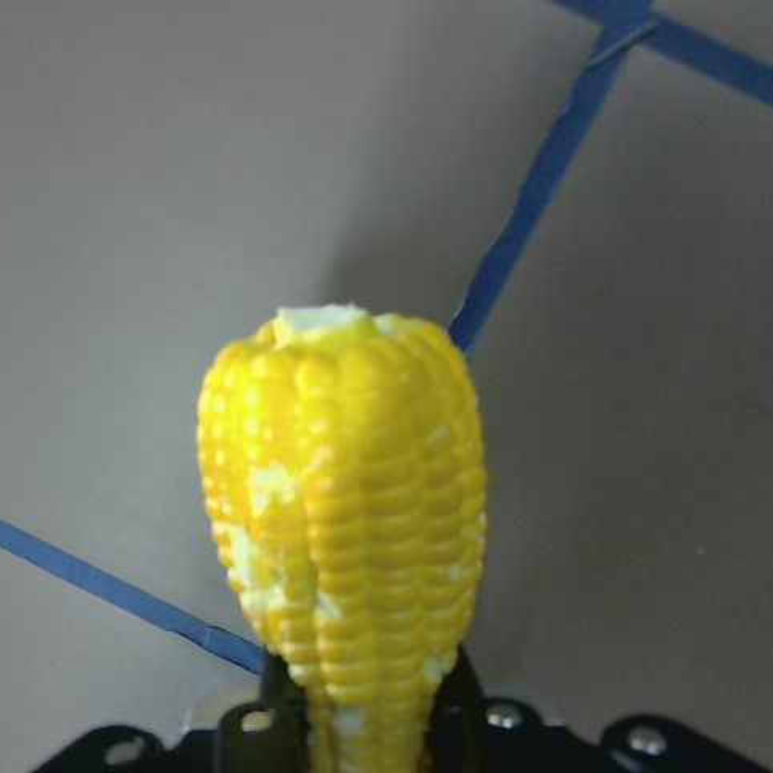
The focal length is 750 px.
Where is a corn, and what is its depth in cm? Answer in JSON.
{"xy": [343, 451], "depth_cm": 11.1}
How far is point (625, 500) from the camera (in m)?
0.245
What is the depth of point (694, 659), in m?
0.249
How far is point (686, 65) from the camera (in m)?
0.225
